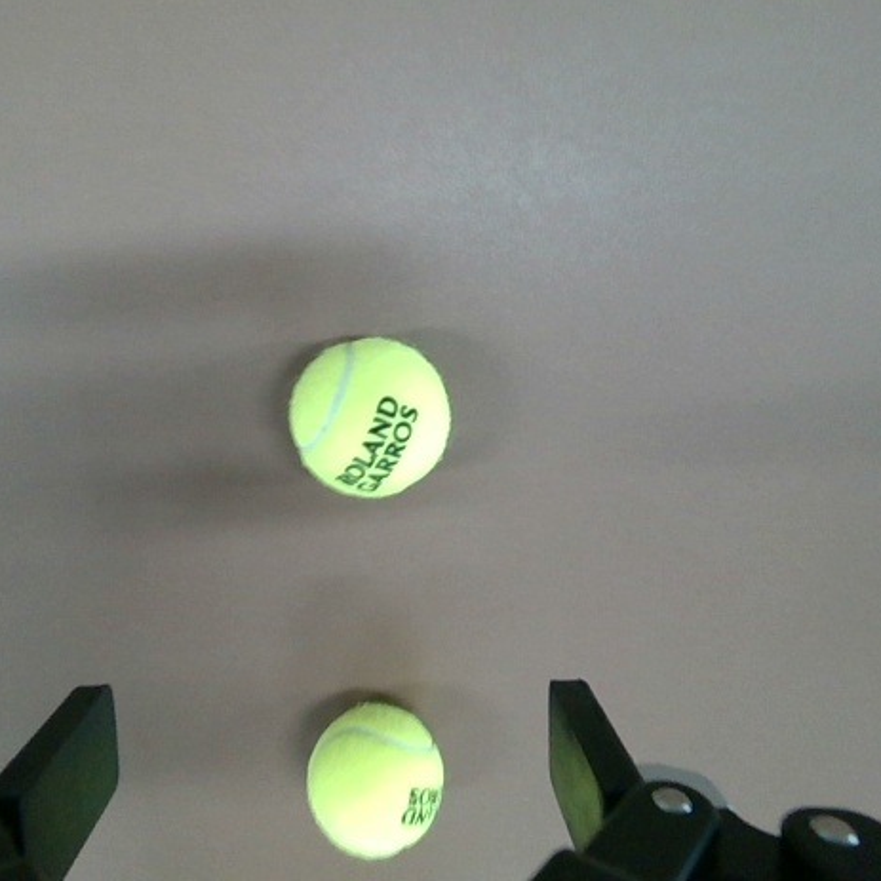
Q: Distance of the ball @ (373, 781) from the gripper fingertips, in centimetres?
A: 20.8
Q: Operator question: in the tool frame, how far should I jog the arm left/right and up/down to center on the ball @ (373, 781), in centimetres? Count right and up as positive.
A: 0.9, -12.6
